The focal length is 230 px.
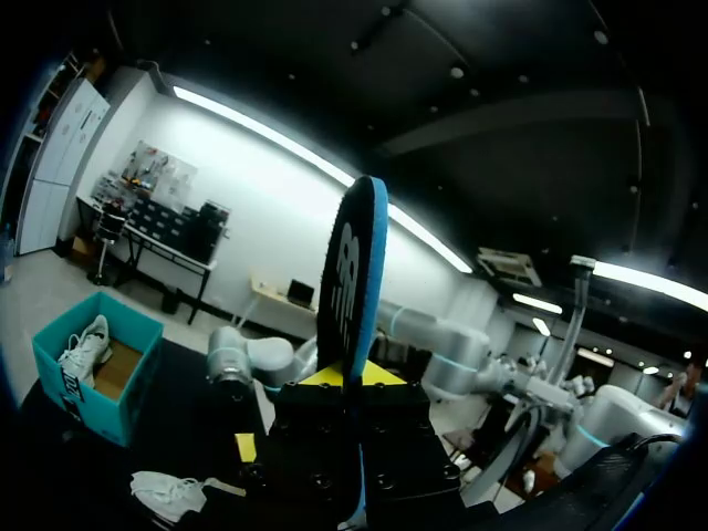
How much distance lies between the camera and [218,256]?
8.735 ft

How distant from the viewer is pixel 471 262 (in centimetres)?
415.1

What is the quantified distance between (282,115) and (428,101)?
178.6cm

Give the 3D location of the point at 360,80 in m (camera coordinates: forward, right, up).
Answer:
(1.910, 0.057, 2.076)

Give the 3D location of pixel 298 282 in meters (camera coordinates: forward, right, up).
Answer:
(2.961, -0.731, -0.144)

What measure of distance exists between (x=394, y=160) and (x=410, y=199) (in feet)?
2.188

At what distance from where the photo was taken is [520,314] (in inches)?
231.51

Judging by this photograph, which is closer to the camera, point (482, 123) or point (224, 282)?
point (482, 123)

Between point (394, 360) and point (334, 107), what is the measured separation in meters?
3.980

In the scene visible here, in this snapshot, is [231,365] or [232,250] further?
[232,250]

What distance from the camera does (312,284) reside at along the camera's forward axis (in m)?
3.306

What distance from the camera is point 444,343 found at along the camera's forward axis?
48.2 centimetres

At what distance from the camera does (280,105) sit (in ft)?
7.693

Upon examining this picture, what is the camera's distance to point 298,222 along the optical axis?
120.82 inches

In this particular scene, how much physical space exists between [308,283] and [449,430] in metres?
2.892

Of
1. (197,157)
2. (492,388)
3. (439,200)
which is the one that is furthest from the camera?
(439,200)

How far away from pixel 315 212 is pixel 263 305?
4.906 ft

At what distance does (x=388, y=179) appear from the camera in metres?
3.241

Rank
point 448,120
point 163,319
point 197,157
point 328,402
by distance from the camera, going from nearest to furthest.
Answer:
point 328,402 → point 448,120 → point 163,319 → point 197,157

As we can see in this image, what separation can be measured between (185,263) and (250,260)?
0.931m

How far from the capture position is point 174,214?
2.007m

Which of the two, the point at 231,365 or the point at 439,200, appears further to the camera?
the point at 439,200

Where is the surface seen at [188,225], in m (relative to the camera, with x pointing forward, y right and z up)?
(2.116, -1.873, 0.523)
